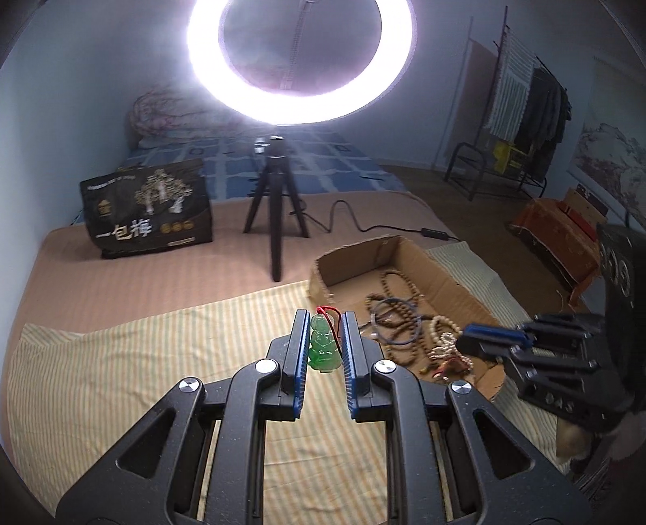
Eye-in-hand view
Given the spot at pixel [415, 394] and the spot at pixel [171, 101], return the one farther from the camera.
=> the spot at pixel [171, 101]
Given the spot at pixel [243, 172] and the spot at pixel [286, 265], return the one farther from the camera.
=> the spot at pixel [243, 172]
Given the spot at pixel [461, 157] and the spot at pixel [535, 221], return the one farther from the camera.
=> the spot at pixel [461, 157]
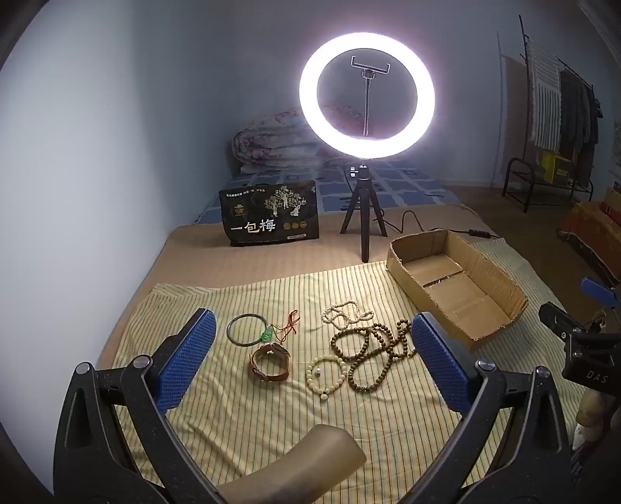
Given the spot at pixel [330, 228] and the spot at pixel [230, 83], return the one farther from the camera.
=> the spot at pixel [230, 83]
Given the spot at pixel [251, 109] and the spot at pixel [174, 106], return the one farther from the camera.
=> the spot at pixel [251, 109]
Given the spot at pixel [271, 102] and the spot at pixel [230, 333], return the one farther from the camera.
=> the spot at pixel [271, 102]
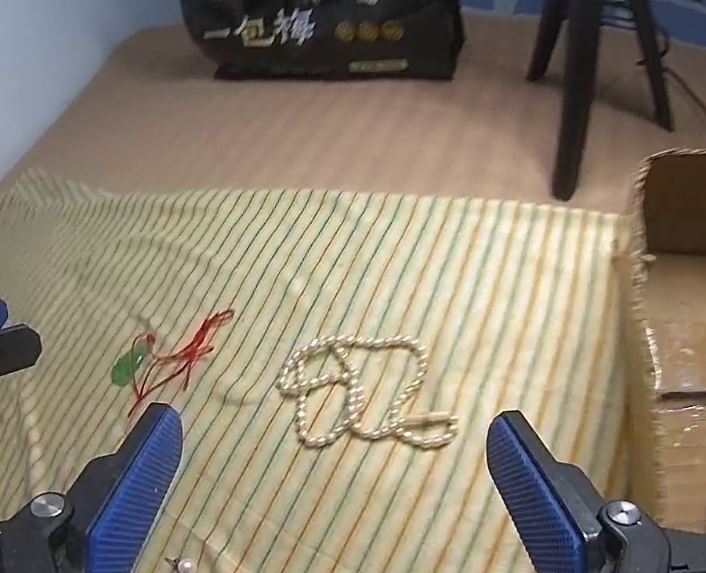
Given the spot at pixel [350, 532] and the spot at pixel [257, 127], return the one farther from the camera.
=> the spot at pixel [257, 127]
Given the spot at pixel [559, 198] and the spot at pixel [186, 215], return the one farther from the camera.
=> the spot at pixel [186, 215]
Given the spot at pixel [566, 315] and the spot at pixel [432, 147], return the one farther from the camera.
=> the spot at pixel [432, 147]
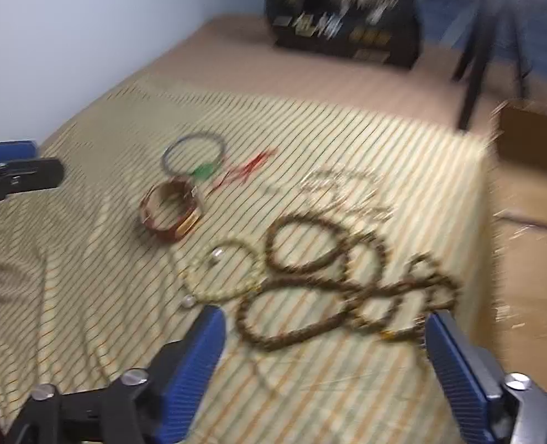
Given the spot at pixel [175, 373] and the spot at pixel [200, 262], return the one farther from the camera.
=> the spot at pixel [200, 262]
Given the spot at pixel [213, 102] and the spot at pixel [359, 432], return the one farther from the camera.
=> the spot at pixel [213, 102]
